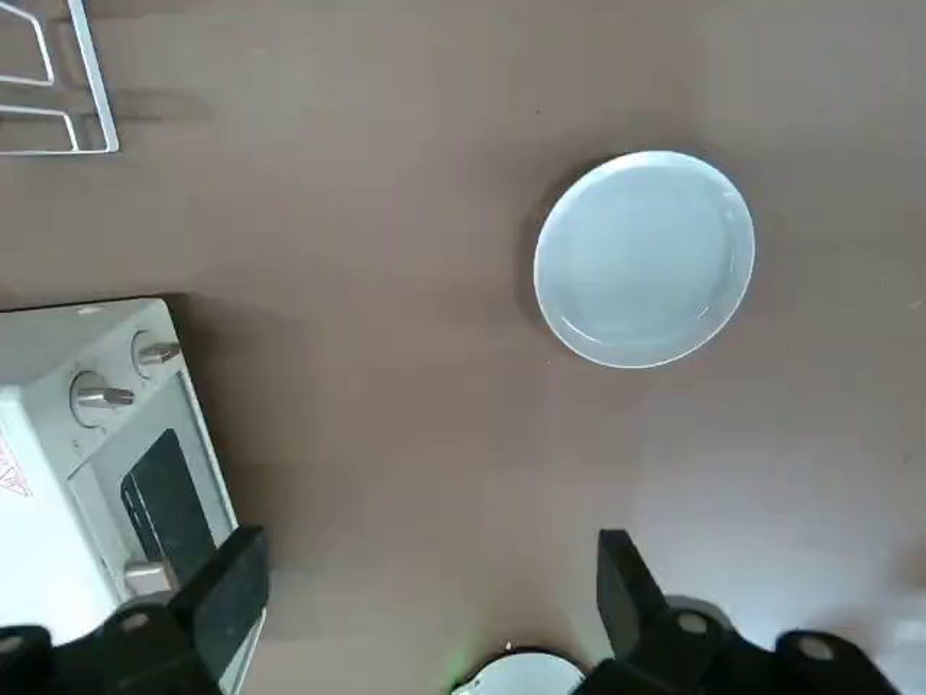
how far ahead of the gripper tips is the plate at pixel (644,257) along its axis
About 34.3cm.

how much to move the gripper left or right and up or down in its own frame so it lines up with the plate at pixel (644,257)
Right: 15.6cm and up: 9.3cm.

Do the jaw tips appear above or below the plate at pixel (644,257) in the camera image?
Below.

